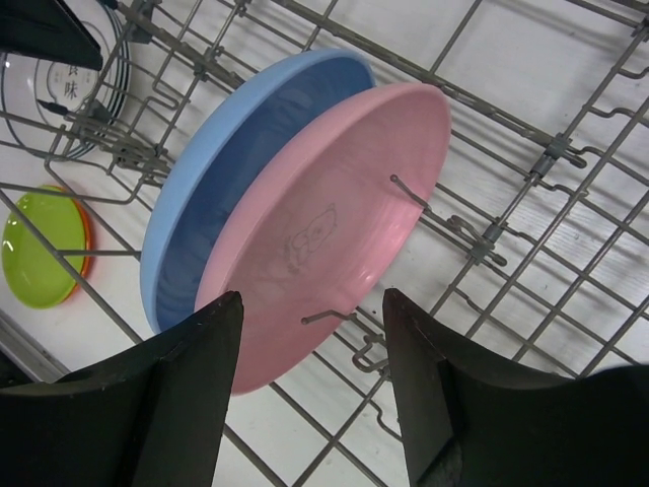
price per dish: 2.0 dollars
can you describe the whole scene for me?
a metal wire rack sits over a white surface, holding a pink dish with a faint drawing on it next to a light blue one. off to the left there's a green dish with an orange one peeking out from under it, plus a white dish with dark rings and writing in the top left corner. two black gripper fingers reach in from the bottom.
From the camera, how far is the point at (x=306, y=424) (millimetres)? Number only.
372
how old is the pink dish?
i can't tell its age from a photo.
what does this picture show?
it shows a pink dish and a light blue dish standing side by side in a metal wire rack, with black gripper fingers in front.
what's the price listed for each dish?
2.0 dollars
